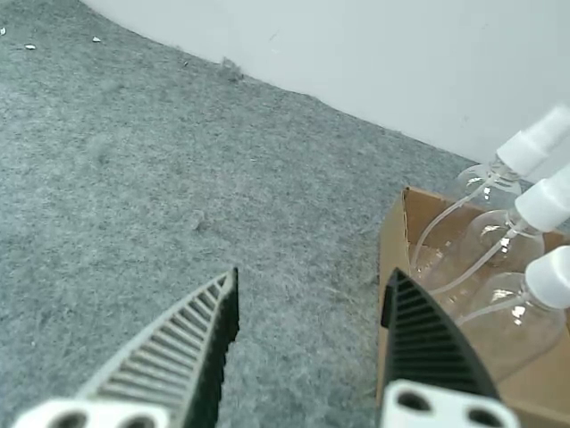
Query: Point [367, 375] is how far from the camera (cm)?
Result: 28.5
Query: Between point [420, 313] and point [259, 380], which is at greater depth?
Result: point [259, 380]
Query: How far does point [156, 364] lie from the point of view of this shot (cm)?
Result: 8.7
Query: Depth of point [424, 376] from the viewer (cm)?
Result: 8.6
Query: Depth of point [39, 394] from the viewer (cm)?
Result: 22.2
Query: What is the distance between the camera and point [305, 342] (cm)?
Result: 28.6
